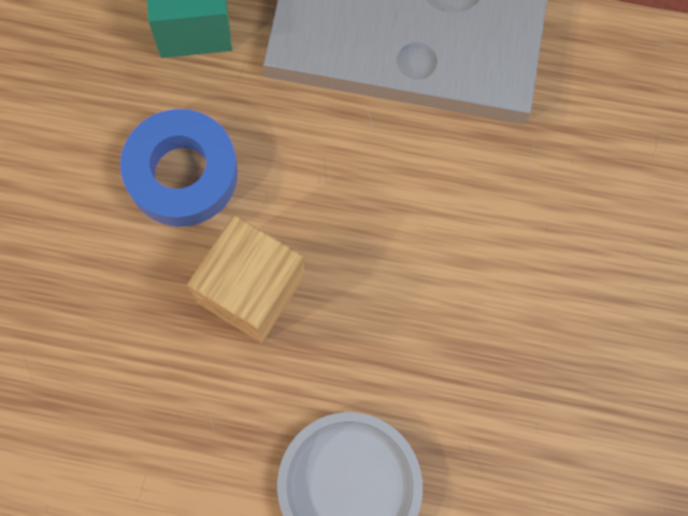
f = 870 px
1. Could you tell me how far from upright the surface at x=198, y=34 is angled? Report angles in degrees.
0 degrees
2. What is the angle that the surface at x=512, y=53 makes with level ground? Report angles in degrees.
0 degrees
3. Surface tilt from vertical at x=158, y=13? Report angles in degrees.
90 degrees
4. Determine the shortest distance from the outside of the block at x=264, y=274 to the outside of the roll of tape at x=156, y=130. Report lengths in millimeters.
20mm
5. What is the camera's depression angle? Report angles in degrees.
75 degrees
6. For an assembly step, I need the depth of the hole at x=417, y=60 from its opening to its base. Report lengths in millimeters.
6mm
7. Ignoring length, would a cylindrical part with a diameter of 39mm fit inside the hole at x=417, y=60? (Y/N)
N
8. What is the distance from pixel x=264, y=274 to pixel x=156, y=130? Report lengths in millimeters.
115mm
